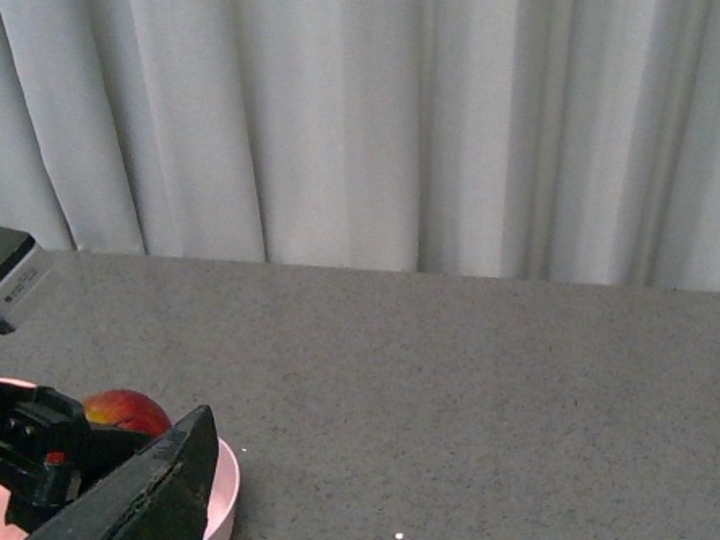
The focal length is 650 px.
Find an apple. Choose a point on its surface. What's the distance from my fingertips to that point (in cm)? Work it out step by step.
Where the fingertips would meet: at (466, 422), depth ≈ 10.0 cm
Apple: at (128, 409), depth ≈ 38.6 cm
Forward = object depth − fingertip depth = 38.6 − 10.0 = 28.6 cm
Right of the fingertips ≈ -18.0 cm
Down from the fingertips ≈ 5.7 cm
Straight-line distance = √(forward² + right² + down²) = √(28.6² + (-18.0)² + 5.7²) = 34.3 cm
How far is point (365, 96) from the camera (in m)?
0.62
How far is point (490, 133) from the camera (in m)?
0.64
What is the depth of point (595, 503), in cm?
45.0
